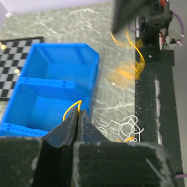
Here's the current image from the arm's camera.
Q: Which of pixel column 27, row 45 and pixel column 141, row 57 is at the greater distance from the camera?
A: Pixel column 27, row 45.
Q: How far back from the lens is pixel column 171, row 135?
A: 43.4 cm.
Q: distance pixel column 149, row 53 and pixel column 183, row 38
A: 13.3 cm.
Q: Which is nearest the camera out of pixel column 160, row 13 and pixel column 134, row 75?
A: Pixel column 160, row 13.
Q: Estimate how far from the lens pixel column 183, row 38 is.
A: 55.0 cm.
Q: I'd like the distance from the camera to pixel column 149, row 53.
A: 53.9 cm.
